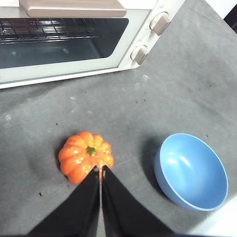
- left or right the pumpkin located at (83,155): left
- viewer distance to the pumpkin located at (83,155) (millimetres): 333
